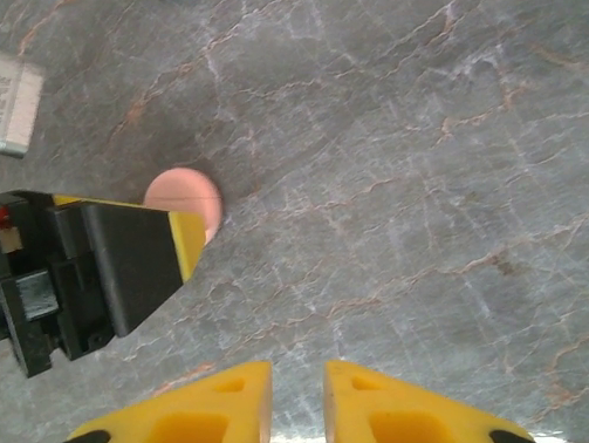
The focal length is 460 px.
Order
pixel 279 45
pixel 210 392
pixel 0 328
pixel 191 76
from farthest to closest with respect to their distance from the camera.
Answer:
pixel 191 76, pixel 279 45, pixel 0 328, pixel 210 392

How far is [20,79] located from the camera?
19.1cm

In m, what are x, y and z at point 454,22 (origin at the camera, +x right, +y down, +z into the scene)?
(0.080, -0.099, 0.225)

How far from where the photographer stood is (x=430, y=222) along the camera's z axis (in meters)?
0.233

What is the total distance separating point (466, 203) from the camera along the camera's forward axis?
0.226 metres

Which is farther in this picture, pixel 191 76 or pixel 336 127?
pixel 191 76

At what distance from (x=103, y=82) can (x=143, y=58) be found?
35 mm

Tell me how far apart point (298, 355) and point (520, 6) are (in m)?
0.213

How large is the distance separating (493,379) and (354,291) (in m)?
0.080

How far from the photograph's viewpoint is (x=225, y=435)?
65mm

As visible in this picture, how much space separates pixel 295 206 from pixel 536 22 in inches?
5.91

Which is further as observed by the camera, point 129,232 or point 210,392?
point 129,232

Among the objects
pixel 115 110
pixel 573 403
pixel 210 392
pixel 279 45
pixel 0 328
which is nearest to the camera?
pixel 210 392

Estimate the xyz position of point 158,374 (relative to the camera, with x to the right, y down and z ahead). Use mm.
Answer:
(-87, 97, 294)

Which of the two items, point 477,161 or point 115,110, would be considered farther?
point 115,110

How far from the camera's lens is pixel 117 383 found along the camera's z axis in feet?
1.004

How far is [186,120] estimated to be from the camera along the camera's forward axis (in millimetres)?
281

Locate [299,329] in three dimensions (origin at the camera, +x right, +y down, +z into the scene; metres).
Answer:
(0.003, 0.061, 0.259)

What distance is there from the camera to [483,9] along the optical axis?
0.723 ft

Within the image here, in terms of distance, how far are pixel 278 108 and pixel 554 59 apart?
14.1 cm

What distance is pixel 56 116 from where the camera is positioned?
1.043 ft

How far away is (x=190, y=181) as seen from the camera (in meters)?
0.261
